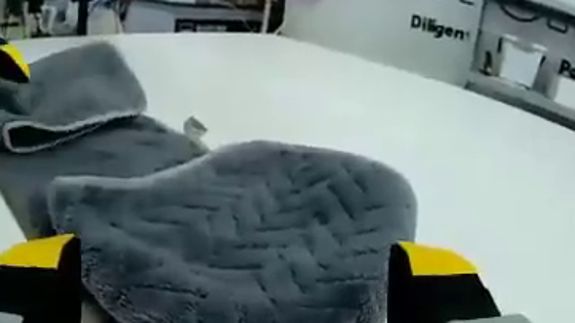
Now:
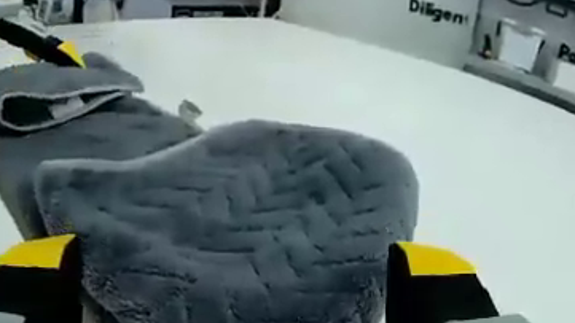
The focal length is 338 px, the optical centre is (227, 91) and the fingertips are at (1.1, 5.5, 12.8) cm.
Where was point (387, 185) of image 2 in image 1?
[388, 206]
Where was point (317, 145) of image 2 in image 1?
[320, 166]
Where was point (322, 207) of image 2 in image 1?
[325, 227]
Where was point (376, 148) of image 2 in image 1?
[378, 170]
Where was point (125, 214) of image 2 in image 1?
[136, 230]
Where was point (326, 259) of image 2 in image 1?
[328, 276]
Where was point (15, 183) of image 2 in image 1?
[25, 197]
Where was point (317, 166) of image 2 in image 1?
[321, 186]
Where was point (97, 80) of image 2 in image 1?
[103, 96]
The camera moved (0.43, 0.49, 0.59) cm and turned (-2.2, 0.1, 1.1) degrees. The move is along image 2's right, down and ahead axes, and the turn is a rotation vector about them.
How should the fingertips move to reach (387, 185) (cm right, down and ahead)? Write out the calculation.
Same point in image 1: (388, 206)
Lens distortion: too large to triangulate
Estimated depth ≈ 15.8 cm
Right of the camera ≈ 8.4 cm
Down from the camera ≈ 4.9 cm
Offset = (right, down, depth) - fingertips = (8.4, 4.9, 15.8) - (1.1, 5.5, 12.8) = (7.3, -0.6, 3.0) cm
Would closing now pinch that exact spot? no
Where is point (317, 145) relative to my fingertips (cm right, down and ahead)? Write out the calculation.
Same point in image 1: (320, 166)
Lens distortion: small
Corrected for the turn = (320, 166) rotated by (2.2, -0.1, -1.1) degrees = (320, 151)
Disparity in y = 151 - 145 = 6 px, too small to triangulate
Estimated depth ≈ 19.5 cm
Right of the camera ≈ 5.4 cm
Down from the camera ≈ 3.2 cm
Offset = (right, down, depth) - fingertips = (5.4, 3.2, 19.5) - (1.1, 5.5, 12.8) = (4.3, -2.3, 6.7) cm
Would closing now pinch that exact spot? no
